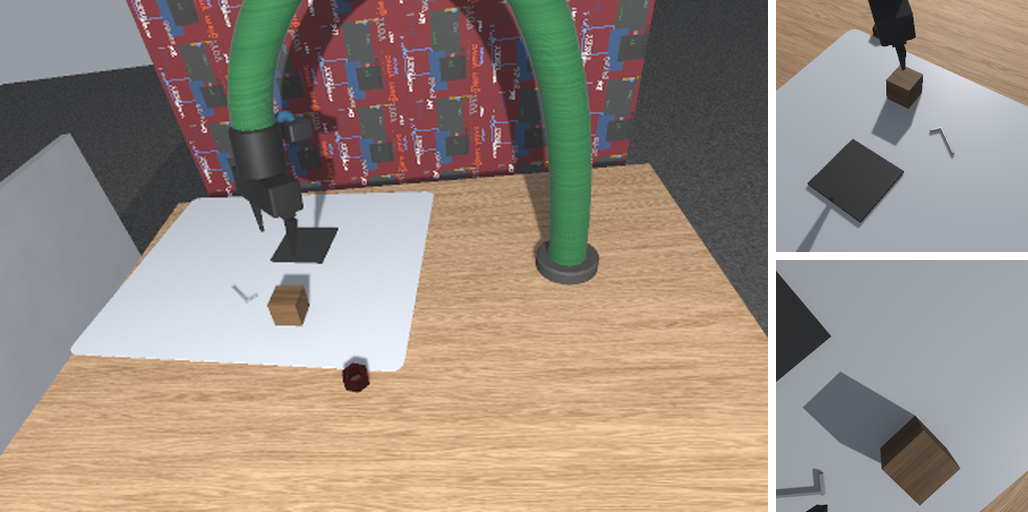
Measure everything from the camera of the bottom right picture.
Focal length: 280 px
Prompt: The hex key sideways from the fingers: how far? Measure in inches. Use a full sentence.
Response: With respect to the gripper tips, the lateral displacement of the hex key is 4.1 inches left.

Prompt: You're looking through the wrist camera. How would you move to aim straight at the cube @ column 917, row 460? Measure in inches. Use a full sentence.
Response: In the plane perpendicular to the gripper's axis, the tool must move to align with the cube @ column 917, row 460 by 0.1 inches left and 0.1 inches up.

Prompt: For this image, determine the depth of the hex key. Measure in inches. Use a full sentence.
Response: Seen from the camera, the hex key lies at a depth of 9.9 inches.

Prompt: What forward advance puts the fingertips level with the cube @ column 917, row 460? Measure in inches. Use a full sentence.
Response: The cube @ column 917, row 460 lies ahead of the gripper tips, along the gripper axis, by 3.3 inches.

